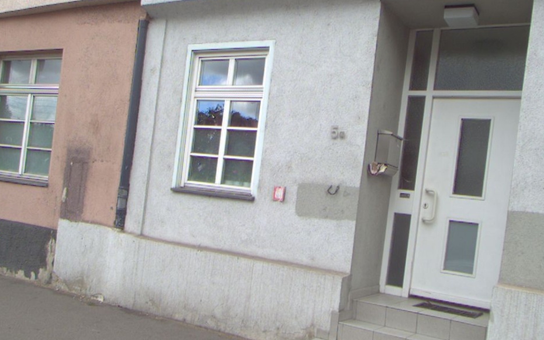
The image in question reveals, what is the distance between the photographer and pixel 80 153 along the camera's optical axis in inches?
298

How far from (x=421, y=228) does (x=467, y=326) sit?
1.37m

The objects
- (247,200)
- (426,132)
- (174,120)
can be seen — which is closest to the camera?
(247,200)

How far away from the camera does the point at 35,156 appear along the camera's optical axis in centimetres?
828

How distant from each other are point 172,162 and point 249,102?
47.0 inches

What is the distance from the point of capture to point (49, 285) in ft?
24.8

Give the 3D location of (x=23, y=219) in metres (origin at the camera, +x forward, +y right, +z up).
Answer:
(8.01, -3.51, -0.67)

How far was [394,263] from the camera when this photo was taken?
253 inches

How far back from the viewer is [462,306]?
232 inches

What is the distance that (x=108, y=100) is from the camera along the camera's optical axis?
7.40 metres

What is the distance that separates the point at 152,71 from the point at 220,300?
9.42ft

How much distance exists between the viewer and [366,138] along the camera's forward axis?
223 inches

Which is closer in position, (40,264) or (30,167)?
(40,264)

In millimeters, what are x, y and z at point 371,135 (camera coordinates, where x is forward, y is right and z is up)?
(5773, 981, 319)

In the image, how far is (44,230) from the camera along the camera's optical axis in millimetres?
7735

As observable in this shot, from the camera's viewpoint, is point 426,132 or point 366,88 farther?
point 426,132

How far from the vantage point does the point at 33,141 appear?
8.35 metres

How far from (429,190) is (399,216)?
0.47 metres

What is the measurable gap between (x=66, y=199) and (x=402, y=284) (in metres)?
4.45

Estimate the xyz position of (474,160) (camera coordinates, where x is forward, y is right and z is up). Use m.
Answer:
(7.32, 2.54, 0.11)

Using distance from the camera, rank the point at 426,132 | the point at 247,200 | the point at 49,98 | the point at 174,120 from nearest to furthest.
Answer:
1. the point at 247,200
2. the point at 174,120
3. the point at 426,132
4. the point at 49,98

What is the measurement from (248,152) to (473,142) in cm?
289

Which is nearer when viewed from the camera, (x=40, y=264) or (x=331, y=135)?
(x=331, y=135)
